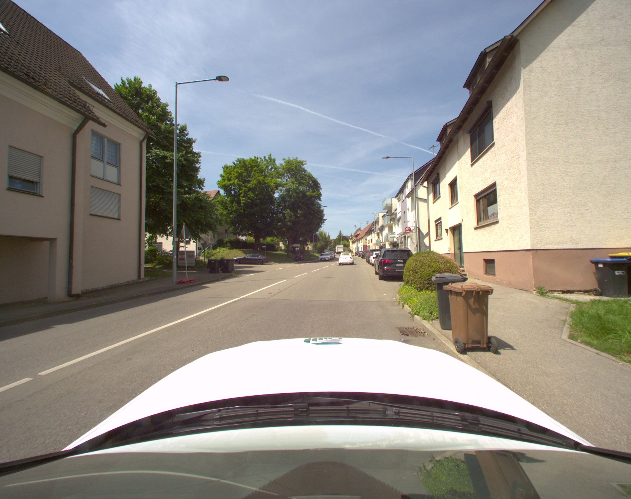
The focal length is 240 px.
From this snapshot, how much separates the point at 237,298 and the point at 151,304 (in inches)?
98.2

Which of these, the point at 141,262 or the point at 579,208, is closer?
the point at 579,208

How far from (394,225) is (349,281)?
27701 millimetres

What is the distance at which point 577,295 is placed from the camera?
5.96 metres

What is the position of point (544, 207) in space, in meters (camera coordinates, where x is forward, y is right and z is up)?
(6.53, 6.21, 1.11)

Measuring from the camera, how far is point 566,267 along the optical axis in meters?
6.38

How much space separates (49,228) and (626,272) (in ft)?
56.0

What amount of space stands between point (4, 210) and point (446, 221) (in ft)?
61.2

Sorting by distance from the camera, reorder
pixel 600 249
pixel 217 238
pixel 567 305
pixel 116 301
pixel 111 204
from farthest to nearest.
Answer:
1. pixel 217 238
2. pixel 111 204
3. pixel 116 301
4. pixel 600 249
5. pixel 567 305

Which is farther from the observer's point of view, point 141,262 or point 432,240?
point 432,240

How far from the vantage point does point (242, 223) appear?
3775 cm

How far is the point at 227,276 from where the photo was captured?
15448mm

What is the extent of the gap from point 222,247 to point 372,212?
33689mm

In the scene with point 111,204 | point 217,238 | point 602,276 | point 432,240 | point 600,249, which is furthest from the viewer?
point 217,238

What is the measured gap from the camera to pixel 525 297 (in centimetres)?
599

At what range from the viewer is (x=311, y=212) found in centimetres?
4061

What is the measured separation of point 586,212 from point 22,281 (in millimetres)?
18443

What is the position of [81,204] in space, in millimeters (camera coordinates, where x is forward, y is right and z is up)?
(9140, -9246, 1653)

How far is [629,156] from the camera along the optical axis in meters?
6.28

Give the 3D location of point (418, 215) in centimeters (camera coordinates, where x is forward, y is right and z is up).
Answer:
(2191, 918, 302)

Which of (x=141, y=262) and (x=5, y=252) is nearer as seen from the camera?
(x=5, y=252)

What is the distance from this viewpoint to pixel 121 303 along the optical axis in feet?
24.0

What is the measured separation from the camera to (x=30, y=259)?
8932 millimetres
